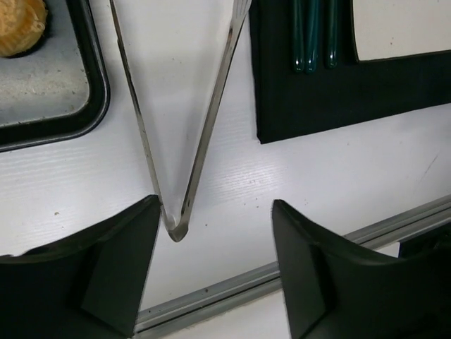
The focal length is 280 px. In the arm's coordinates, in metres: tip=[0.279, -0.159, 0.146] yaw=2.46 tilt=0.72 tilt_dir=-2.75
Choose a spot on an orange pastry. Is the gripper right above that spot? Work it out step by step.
Orange pastry: at (22, 17)
Going straight down, the gripper lands at: (166, 155)
Gap right in the image ≈ -0.094 m
Gap up in the image ≈ 0.104 m
Image right, in the arm's axes = (cos(yaw), sin(yaw)) = (cos(2.46), sin(2.46)) = (-0.777, 0.630)
Image up, in the arm's axes = (-sin(yaw), cos(yaw)) = (-0.630, -0.777)
Move = gap right * image right + gap up * image up = -0.094 * (-0.777, 0.630) + 0.104 * (-0.630, -0.777) = (0.008, -0.140) m
New position = tip + move = (0.279, -0.159) + (0.008, -0.140) = (0.287, -0.299) m
Distance to move = sqrt(0.008^2 + (-0.140)^2) = 0.140 m
Lined up (within 0.02 m)? 0.140 >= 0.02, so no
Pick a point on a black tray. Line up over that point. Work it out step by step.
Black tray: at (55, 86)
Going straight down, the gripper lands at: (166, 155)
Gap right in the image ≈ -0.087 m
Gap up in the image ≈ 0.063 m
Image right, in the arm's axes = (cos(yaw), sin(yaw)) = (cos(2.46), sin(2.46)) = (-0.777, 0.630)
Image up, in the arm's axes = (-sin(yaw), cos(yaw)) = (-0.630, -0.777)
Move = gap right * image right + gap up * image up = -0.087 * (-0.777, 0.630) + 0.063 * (-0.630, -0.777) = (0.028, -0.104) m
New position = tip + move = (0.279, -0.159) + (0.028, -0.104) = (0.307, -0.263) m
Distance to move = sqrt(0.028^2 + (-0.104)^2) = 0.108 m
Lined up to begin with (within 0.02 m)? 0.108 >= 0.02, so no
